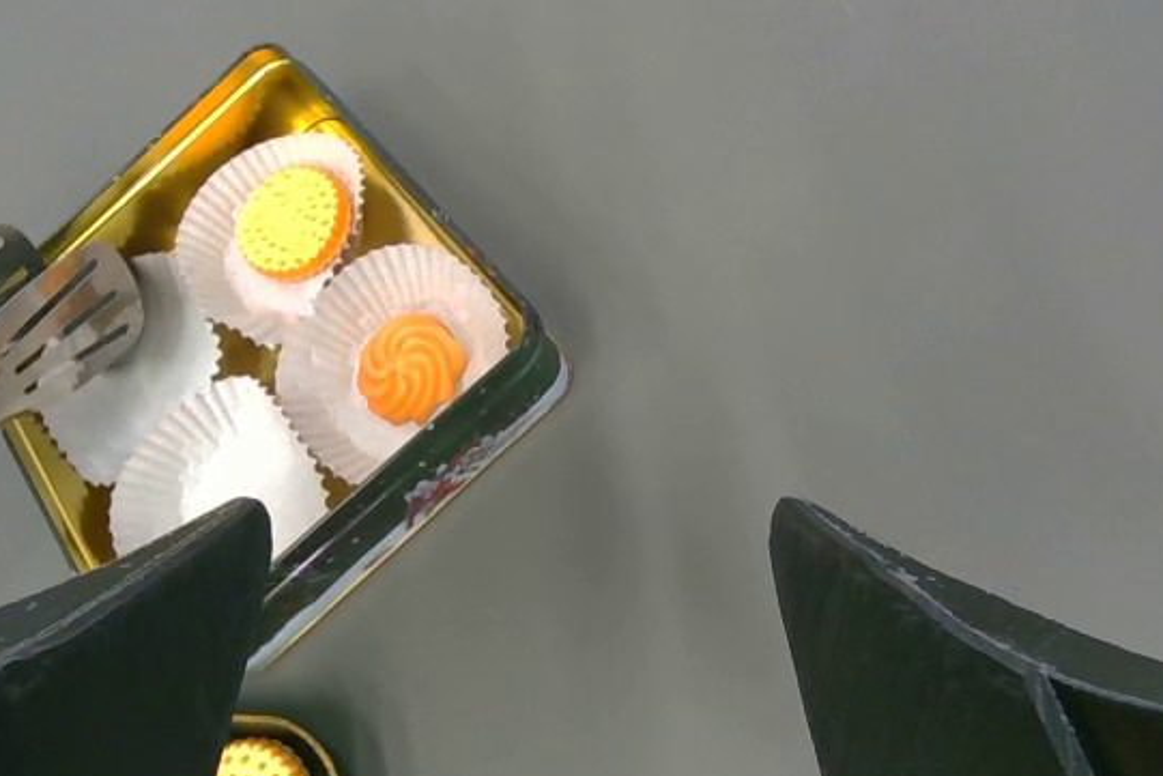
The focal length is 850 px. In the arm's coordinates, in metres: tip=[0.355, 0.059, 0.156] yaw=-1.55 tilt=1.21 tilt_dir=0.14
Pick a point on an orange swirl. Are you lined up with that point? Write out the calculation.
Orange swirl: at (413, 362)
Where the gripper would land if lowered straight down: (647, 596)
Offset right in the picture ≈ -0.079 m
Offset up in the picture ≈ 0.084 m
Picture right, in the arm's axes = (cos(yaw), sin(yaw)) = (cos(-1.55), sin(-1.55)) = (0.021, -1.000)
Picture up, in the arm's axes = (-sin(yaw), cos(yaw)) = (1.000, 0.021)
Move = offset right * picture right + offset up * picture up = -0.079 * (0.021, -1.000) + 0.084 * (1.000, 0.021) = (0.082, 0.081) m
Goal = tip + move = (0.355, 0.059) + (0.082, 0.081) = (0.437, 0.140) m
Distance to move = sqrt(0.082^2 + 0.081^2) = 0.115 m
Lined up (within 0.02 m)? 0.115 >= 0.02, so no
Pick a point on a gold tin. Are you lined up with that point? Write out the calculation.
Gold tin: at (269, 95)
Where the gripper would land if lowered straight down: (647, 596)
Offset right in the picture ≈ -0.136 m
Offset up in the picture ≈ 0.192 m
Picture right, in the arm's axes = (cos(yaw), sin(yaw)) = (cos(-1.55), sin(-1.55)) = (0.021, -1.000)
Picture up, in the arm's axes = (-sin(yaw), cos(yaw)) = (1.000, 0.021)
Move = offset right * picture right + offset up * picture up = -0.136 * (0.021, -1.000) + 0.192 * (1.000, 0.021) = (0.189, 0.140) m
Goal = tip + move = (0.355, 0.059) + (0.189, 0.140) = (0.544, 0.199) m
Distance to move = sqrt(0.189^2 + 0.140^2) = 0.235 m
Lined up (within 0.02 m)? 0.235 >= 0.02, so no
